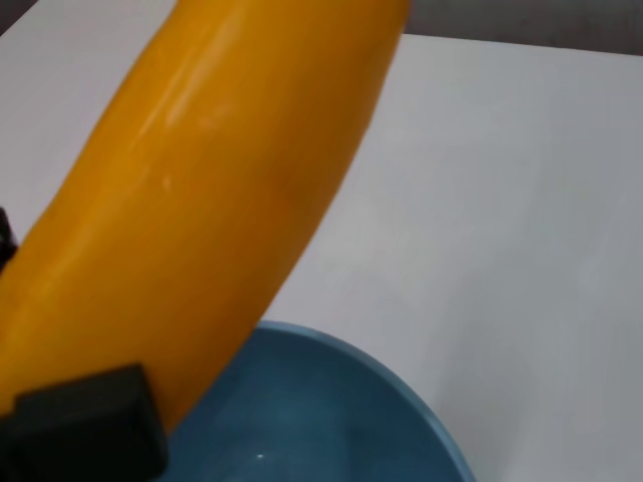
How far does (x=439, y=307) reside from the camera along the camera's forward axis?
32.1 centimetres

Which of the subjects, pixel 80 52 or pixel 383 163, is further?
pixel 80 52

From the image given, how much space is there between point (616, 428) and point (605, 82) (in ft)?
0.710

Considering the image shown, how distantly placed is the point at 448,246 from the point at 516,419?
0.335 feet

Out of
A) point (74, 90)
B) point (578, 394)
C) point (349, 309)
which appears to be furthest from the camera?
point (74, 90)

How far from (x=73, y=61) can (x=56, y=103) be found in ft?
0.193

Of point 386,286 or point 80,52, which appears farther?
point 80,52

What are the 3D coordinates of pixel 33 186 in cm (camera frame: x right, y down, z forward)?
(-23.2, -4.4, 48.5)

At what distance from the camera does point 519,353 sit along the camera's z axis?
0.967 ft

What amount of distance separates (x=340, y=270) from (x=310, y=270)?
18mm

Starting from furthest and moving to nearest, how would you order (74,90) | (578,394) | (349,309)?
(74,90) > (349,309) > (578,394)

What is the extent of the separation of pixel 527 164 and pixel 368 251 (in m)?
0.107

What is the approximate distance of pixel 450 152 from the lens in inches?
14.98

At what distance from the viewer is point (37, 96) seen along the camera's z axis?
1.837ft

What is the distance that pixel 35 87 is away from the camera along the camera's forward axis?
0.570 metres

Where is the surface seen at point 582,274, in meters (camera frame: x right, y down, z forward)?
(0.128, 0.016, 0.309)

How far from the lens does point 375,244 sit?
1.170 ft

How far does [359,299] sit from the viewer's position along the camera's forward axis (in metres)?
0.338

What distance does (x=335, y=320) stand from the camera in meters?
0.335

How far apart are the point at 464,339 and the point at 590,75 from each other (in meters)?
0.197

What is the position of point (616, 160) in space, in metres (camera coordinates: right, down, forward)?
(0.160, -0.046, 0.342)

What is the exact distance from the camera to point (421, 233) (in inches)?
13.84

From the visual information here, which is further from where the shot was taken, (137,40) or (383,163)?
(137,40)
